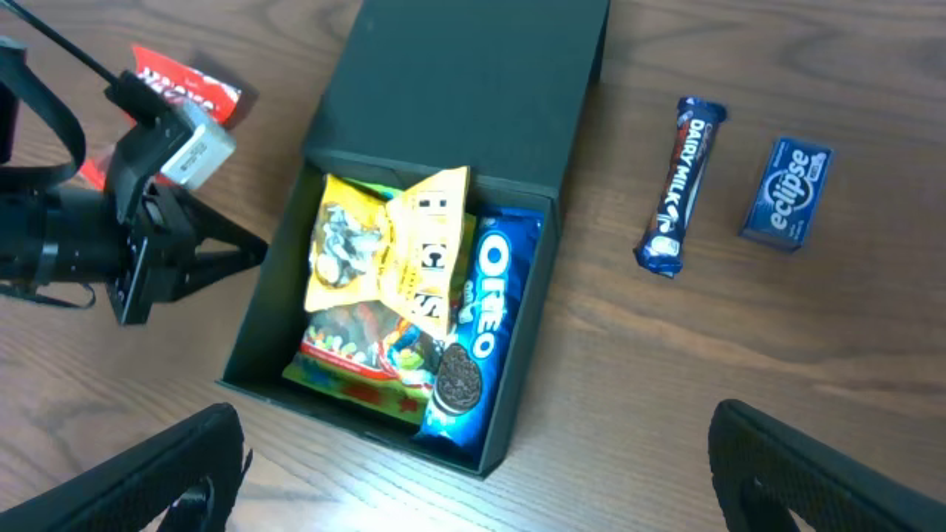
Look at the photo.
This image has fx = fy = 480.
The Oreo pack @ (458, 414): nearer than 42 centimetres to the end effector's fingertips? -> Yes
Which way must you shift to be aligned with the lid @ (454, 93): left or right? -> My answer: left.
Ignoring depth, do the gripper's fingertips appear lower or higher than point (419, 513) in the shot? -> The gripper's fingertips are higher in the shot.
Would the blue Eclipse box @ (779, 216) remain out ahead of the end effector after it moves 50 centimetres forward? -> No
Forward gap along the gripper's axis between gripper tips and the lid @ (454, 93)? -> Roughly 29.9 centimetres ahead of the tips.
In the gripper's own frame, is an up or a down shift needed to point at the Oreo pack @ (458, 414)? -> The gripper should go down.
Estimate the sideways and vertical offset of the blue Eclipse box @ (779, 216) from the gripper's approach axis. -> Go 21.7 centimetres right and 3.8 centimetres down.
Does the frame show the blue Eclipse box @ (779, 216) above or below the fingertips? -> In the frame, the blue Eclipse box @ (779, 216) is above the fingertips.
